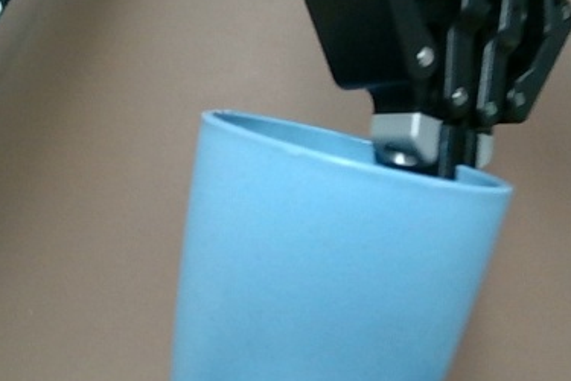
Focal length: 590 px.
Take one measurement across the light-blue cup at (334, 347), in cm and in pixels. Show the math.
Physical size: about 9.6 cm
Edges: (176, 319), (446, 367)
Size in the image = sqrt((446 - 176)^2 + (367 - 319)^2) = 274 px
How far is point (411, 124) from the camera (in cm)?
19.6
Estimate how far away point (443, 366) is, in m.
0.205
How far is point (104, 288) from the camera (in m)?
0.487
